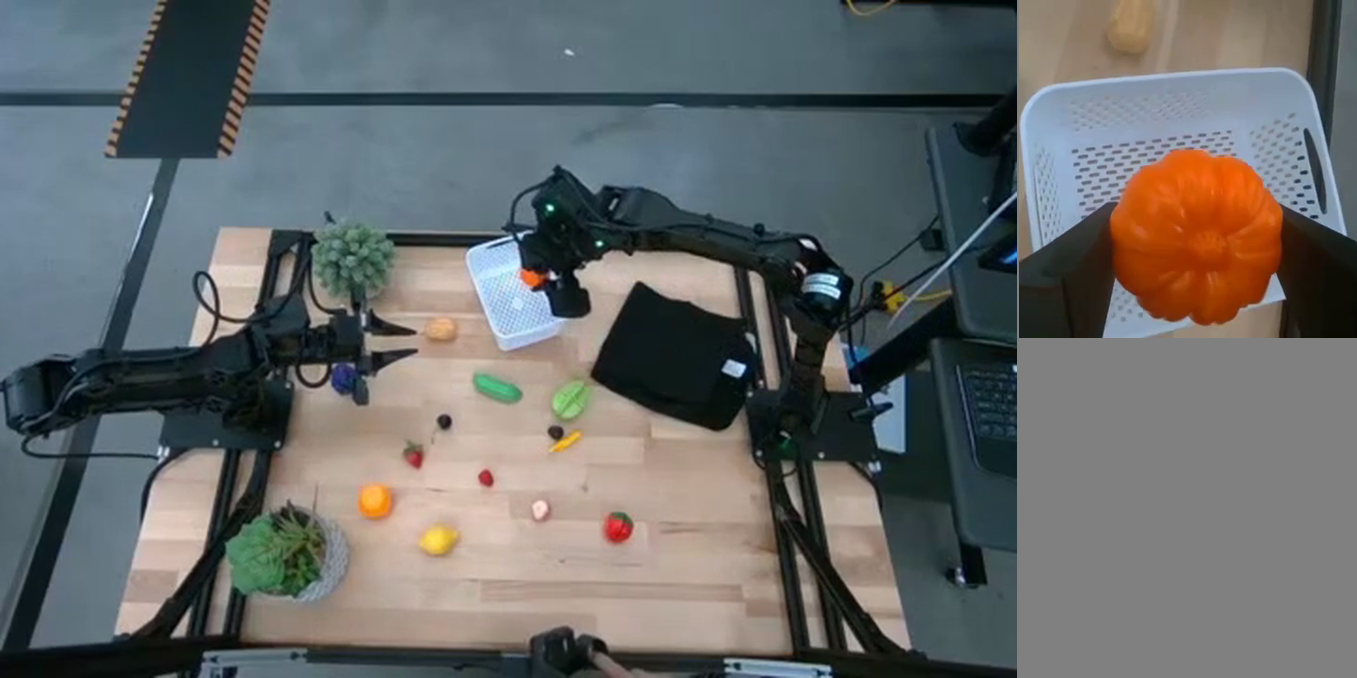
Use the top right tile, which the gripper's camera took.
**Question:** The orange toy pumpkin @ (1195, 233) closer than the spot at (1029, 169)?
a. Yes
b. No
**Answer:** a

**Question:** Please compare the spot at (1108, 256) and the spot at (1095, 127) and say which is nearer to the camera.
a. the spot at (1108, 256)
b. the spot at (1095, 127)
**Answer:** a

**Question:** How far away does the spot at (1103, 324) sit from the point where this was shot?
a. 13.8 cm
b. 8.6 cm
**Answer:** b

